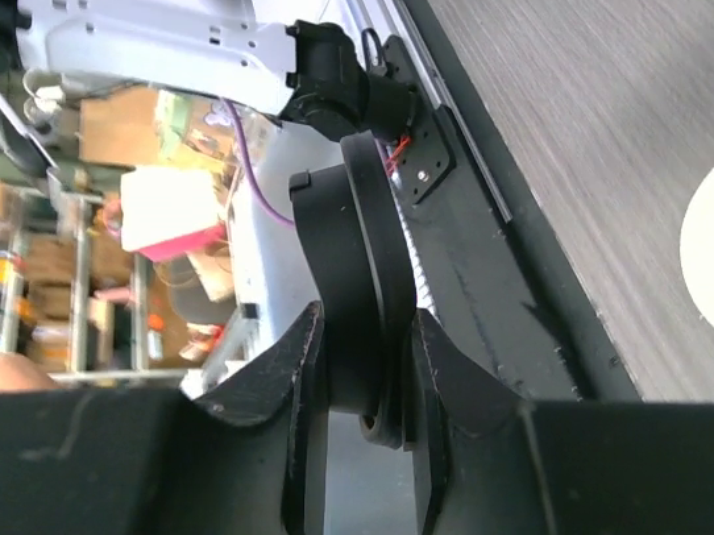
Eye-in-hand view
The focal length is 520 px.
Depth-wise, which is further back, pixel (694, 30) or pixel (584, 115)?
Answer:
Pixel (584, 115) is the more distant one.
Let me know the depth of pixel (559, 345).
Answer:
It's 36.8 centimeters away.
Estimate how far from the lens pixel (281, 475) is.
Answer:
Its depth is about 6.9 centimeters.
Which one's nearer, pixel (679, 260) or pixel (165, 45)?
Answer:
Pixel (679, 260) is nearer.
In this image, is pixel (20, 257) over 900 centimeters away from the camera? Reply YES or NO.
Answer:
NO
Straight-line distance, pixel (281, 475) to pixel (20, 257)?
Answer:
That's roughly 466.7 centimeters.
